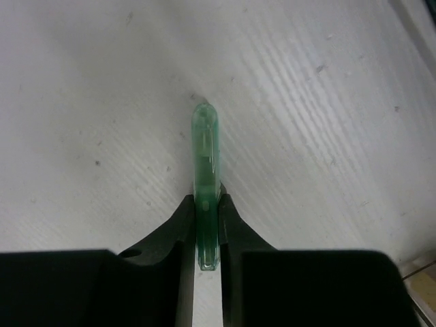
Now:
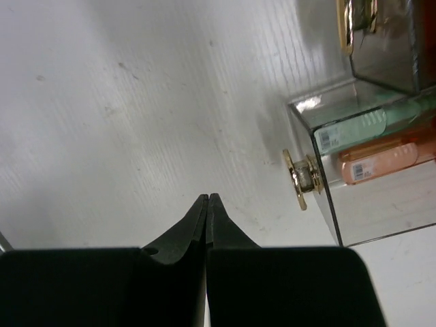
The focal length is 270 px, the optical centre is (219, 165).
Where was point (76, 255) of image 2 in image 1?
on the gripper
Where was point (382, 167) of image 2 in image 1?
out of view
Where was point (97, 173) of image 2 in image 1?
out of view
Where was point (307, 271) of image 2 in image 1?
on the gripper
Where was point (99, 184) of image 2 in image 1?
out of view
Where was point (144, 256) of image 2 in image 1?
on the gripper
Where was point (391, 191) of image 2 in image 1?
out of view
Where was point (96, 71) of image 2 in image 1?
out of view
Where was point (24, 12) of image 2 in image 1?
out of view
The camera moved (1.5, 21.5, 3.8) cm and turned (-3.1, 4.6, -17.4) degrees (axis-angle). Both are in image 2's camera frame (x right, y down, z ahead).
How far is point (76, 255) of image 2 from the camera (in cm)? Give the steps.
In image 1: it moves with the camera, so can't triangulate
Depth ≈ 3.4 cm
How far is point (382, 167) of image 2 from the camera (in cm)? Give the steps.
In image 1: out of view, so can't triangulate
Depth ≈ 18.6 cm
